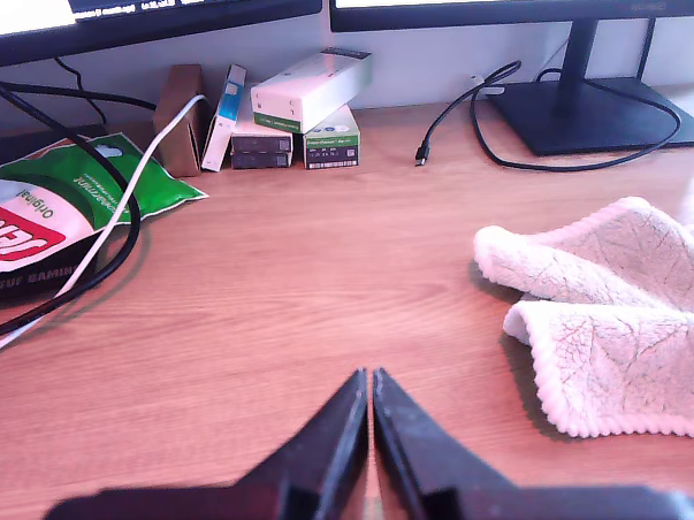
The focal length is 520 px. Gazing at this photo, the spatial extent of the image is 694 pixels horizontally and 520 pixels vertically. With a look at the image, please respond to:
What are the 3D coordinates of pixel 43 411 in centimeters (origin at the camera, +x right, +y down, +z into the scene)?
(-14.5, 7.2, 24.9)

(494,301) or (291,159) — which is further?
(291,159)

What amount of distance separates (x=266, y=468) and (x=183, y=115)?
379 millimetres

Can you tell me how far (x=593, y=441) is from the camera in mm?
221

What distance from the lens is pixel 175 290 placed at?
31.5 centimetres

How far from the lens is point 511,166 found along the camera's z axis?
1.340 feet

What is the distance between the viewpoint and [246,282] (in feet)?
1.040

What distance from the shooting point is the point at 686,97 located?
520mm

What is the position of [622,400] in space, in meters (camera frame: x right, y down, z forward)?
(0.122, 0.063, 0.230)

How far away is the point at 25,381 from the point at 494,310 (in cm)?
24.6

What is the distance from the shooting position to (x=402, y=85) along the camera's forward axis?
0.561 m

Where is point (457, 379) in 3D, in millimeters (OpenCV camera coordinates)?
(53, 58, 250)

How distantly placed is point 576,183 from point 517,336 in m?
0.172

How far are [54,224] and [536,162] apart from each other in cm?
35.4

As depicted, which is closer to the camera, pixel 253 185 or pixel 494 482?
pixel 494 482

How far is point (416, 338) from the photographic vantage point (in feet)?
0.893

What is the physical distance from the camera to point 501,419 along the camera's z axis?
23.2 cm

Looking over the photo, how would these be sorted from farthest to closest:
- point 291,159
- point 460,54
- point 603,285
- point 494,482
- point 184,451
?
point 460,54, point 291,159, point 603,285, point 184,451, point 494,482

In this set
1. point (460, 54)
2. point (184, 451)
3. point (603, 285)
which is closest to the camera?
point (184, 451)

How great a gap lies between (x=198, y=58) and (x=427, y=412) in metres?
0.426

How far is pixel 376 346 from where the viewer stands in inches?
10.60

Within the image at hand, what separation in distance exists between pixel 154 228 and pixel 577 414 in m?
0.290

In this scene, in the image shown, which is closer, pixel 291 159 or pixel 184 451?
pixel 184 451
